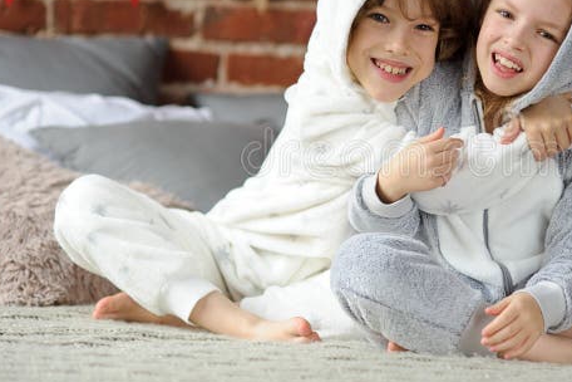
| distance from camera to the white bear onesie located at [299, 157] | 9.0ft |
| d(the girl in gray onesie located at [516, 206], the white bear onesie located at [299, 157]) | 1.2ft |
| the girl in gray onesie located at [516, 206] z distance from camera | 8.8ft |
